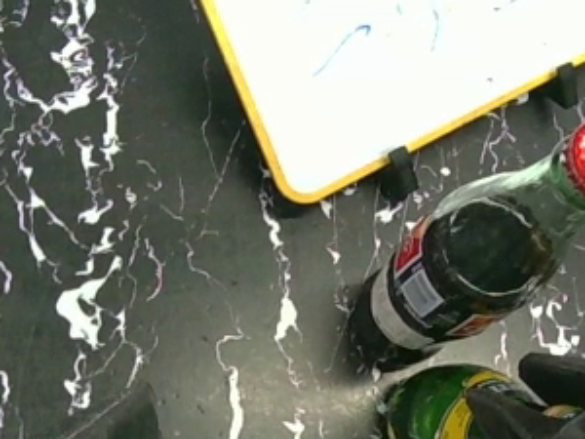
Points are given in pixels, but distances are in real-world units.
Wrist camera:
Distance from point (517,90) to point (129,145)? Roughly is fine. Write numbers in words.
twenty-six centimetres
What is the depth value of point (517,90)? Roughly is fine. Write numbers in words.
fifty-three centimetres
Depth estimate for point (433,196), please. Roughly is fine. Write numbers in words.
fifty-three centimetres
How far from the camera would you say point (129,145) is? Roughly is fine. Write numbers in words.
fifty-two centimetres
